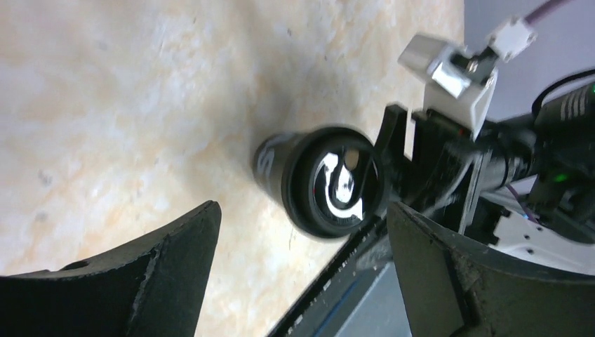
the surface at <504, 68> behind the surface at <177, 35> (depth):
38.7 cm
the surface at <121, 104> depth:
20.8 cm
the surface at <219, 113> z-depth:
26.0 cm
